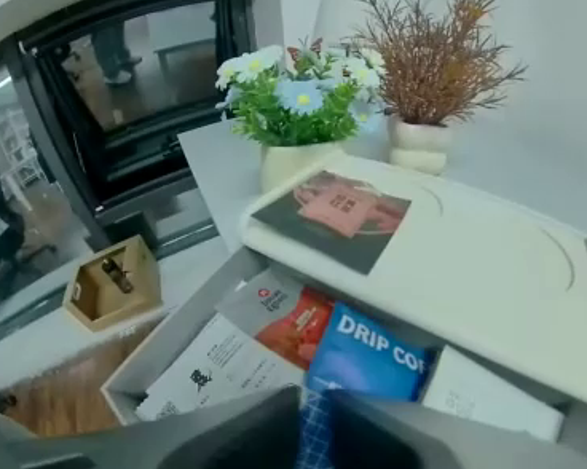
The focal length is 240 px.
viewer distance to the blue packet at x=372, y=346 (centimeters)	11.8
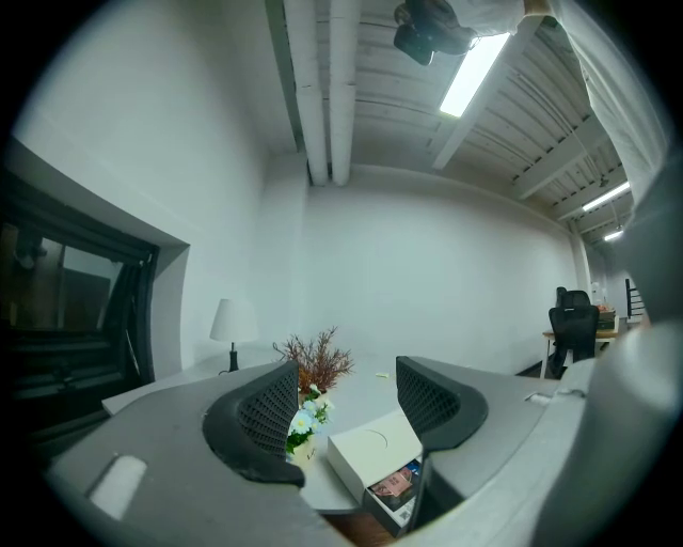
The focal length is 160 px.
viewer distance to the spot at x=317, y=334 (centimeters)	134.9
